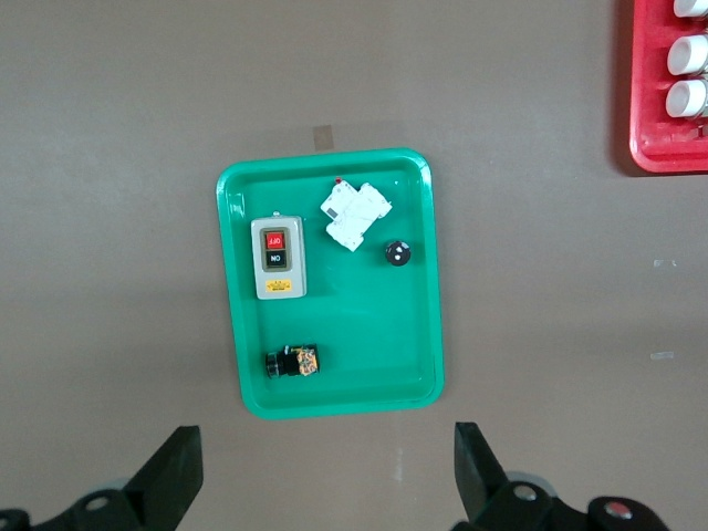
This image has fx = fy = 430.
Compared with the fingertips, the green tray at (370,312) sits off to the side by 26 mm to the right.
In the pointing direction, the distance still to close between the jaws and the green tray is 403 mm.
